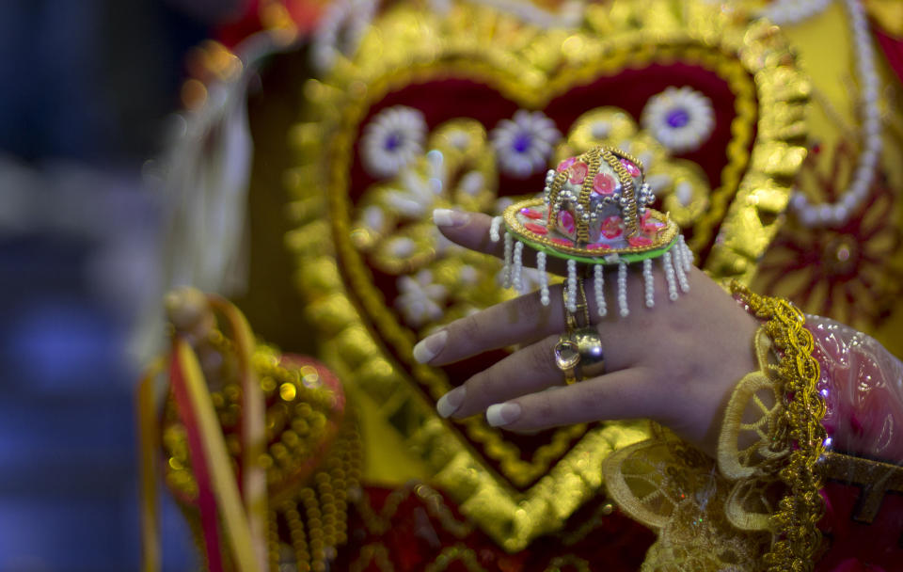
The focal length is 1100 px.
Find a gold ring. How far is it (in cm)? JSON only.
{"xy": [589, 352], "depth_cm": 48.8}
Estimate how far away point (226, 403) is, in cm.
65.1
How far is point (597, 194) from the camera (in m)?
0.465
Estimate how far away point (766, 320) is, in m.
0.507
